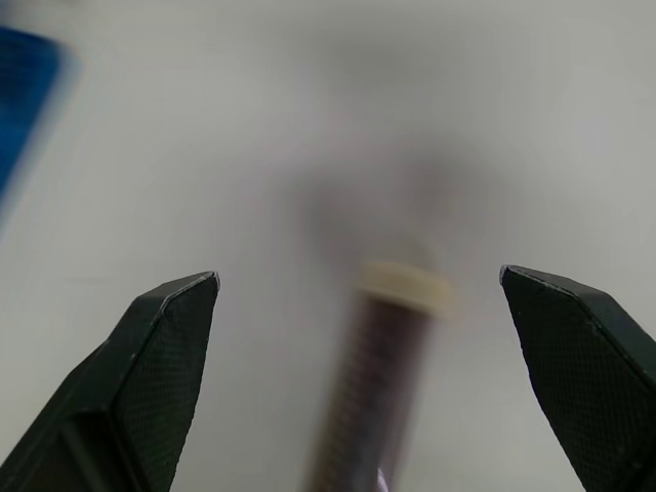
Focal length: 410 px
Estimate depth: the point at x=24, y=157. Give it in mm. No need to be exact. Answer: 192mm
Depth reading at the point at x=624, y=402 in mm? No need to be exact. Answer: 60mm
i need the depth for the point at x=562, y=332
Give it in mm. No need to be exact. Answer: 75mm
